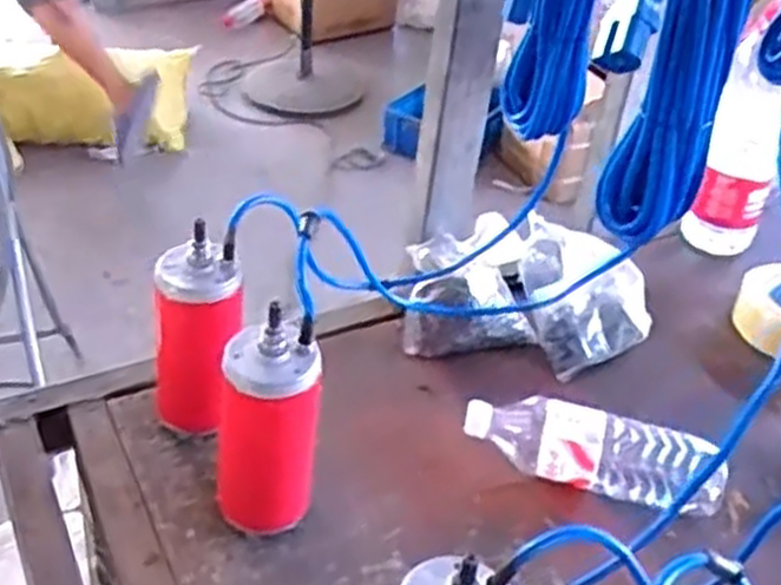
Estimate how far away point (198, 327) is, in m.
0.81
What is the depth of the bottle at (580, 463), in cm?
84.5
